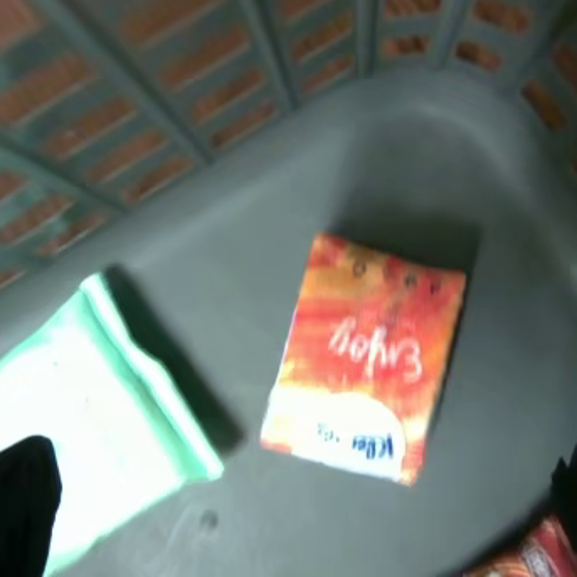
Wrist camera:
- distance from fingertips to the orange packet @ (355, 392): 3.3 inches
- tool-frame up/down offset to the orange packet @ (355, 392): 1.6 inches down
